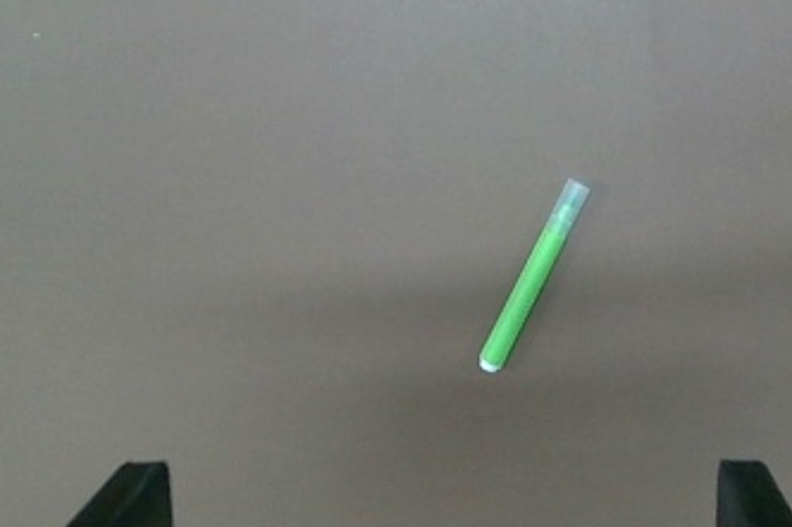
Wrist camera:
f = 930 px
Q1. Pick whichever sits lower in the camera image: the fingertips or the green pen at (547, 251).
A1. The fingertips

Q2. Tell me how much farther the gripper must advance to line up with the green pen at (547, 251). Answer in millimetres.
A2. 406 millimetres

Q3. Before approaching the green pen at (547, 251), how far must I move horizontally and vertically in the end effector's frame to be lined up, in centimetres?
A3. Right 3.7 centimetres; down 4.8 centimetres

